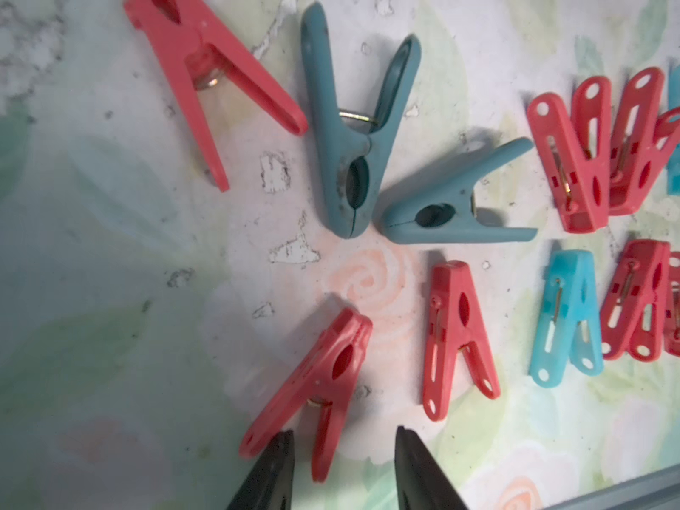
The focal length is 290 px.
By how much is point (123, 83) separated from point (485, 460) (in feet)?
0.604

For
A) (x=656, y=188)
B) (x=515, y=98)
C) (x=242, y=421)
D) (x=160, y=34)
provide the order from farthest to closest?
(x=656, y=188) > (x=515, y=98) > (x=242, y=421) > (x=160, y=34)

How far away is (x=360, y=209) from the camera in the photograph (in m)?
0.087

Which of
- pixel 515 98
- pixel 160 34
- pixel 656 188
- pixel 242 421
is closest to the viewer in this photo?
pixel 160 34

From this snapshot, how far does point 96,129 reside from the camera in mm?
78

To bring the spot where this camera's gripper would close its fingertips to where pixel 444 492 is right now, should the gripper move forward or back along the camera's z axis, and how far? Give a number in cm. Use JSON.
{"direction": "back", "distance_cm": 3.1}

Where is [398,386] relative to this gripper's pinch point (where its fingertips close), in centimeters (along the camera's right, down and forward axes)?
(2.1, -0.8, 1.6)

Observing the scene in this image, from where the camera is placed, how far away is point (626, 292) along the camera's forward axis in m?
0.131

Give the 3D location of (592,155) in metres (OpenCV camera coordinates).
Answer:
(0.104, -0.038, 0.119)

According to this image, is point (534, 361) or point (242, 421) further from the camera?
point (534, 361)

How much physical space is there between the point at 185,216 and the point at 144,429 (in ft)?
0.201

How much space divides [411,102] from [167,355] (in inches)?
4.34

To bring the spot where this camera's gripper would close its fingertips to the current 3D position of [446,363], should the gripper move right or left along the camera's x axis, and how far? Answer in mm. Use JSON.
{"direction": "right", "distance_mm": 37}

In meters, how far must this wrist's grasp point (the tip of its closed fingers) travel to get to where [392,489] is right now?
0.042

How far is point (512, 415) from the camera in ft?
0.414

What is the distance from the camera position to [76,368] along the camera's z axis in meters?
0.079

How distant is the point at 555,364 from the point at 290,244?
11.9cm

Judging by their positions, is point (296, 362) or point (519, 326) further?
point (519, 326)

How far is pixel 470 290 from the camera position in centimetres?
10.1

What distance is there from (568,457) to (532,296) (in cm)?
8.7

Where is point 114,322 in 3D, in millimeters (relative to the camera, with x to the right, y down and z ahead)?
(-64, 18, 81)

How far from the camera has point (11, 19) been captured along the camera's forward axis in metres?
0.072

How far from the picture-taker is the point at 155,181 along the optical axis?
0.082 metres

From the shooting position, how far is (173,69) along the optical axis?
0.073 m

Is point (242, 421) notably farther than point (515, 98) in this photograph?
No

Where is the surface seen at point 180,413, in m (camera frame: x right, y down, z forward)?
(-0.049, 0.046, 0.087)

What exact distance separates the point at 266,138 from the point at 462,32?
0.079m
